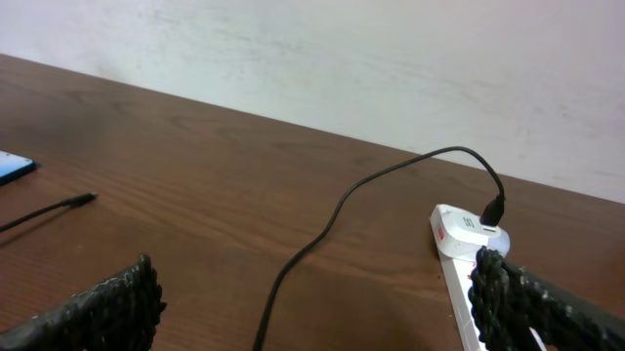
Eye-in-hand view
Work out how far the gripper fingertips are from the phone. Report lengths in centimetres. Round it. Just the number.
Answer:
43
